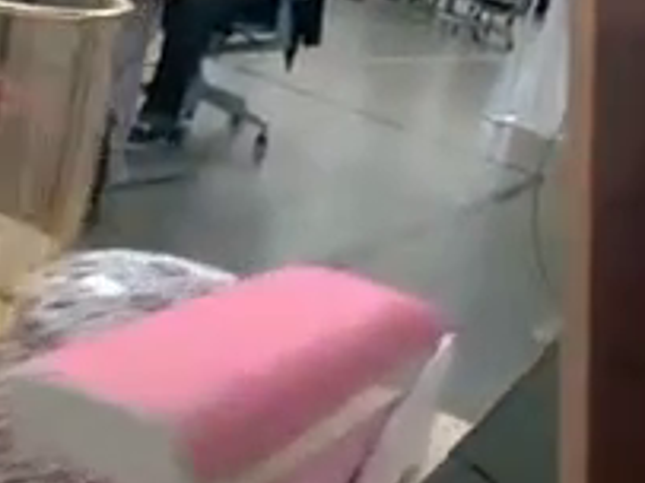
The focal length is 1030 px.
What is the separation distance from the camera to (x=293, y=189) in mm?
3669

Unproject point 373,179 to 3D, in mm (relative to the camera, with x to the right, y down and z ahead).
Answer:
(207, -239, 4005)

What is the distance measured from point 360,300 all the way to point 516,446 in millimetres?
151

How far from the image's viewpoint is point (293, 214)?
11.271 ft

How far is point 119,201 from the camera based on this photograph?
321.7cm

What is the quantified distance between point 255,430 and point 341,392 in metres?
0.036

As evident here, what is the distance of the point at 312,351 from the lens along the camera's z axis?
0.613 feet

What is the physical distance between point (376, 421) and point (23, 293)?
3.50 inches

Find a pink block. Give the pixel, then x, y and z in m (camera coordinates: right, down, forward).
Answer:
[220,405], at (-0.013, 0.023, 0.155)

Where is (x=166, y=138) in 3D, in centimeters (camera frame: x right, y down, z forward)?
(-52.4, -36.9, 383.5)

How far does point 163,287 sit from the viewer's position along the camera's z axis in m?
0.266

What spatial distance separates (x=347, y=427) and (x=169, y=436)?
67 mm

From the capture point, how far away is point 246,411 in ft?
0.526

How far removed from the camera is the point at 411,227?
3.592 meters

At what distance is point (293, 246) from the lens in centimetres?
320.7
